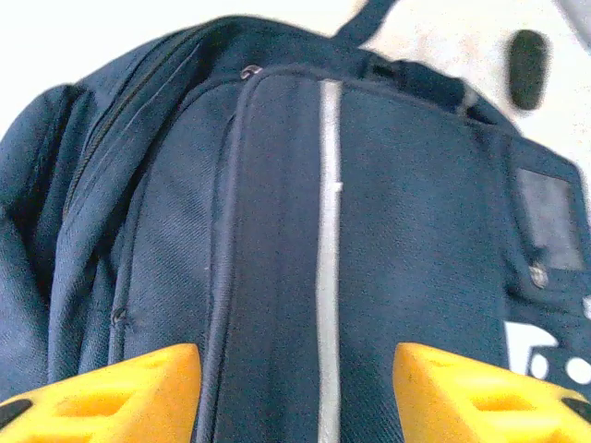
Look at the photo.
From the wrist camera's view, which side of the zipper teeth at column 102, row 133 faces toward the gripper: left or right?
right
Which side of the zipper teeth at column 102, row 133 would you tap to send it toward the middle of the picture, right or left?
left
